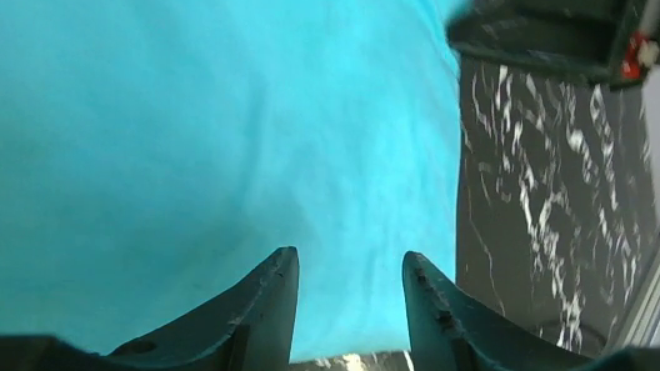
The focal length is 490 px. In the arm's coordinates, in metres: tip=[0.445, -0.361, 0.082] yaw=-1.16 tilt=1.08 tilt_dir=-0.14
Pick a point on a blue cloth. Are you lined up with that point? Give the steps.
Blue cloth: pixel (203, 85)
Where the gripper would land if lowered vertically: (272, 253)
Offset right in the picture ~ -0.028 m
Offset up in the picture ~ 0.057 m
Picture right, in the arm's axes = (cos(yaw), sin(yaw)) = (cos(-1.16), sin(-1.16)) = (0.399, -0.917)
Picture up, in the arm's axes = (-sin(yaw), cos(yaw)) = (0.917, 0.399)
Move = offset right * picture right + offset up * picture up = -0.028 * (0.399, -0.917) + 0.057 * (0.917, 0.399) = (0.041, 0.048) m
New position = tip + move = (0.445, -0.361) + (0.041, 0.048) = (0.486, -0.313) m
Distance to move = sqrt(0.041**2 + 0.048**2) = 0.063 m
Lined up (within 0.02 m)? 0.063 >= 0.02, so no
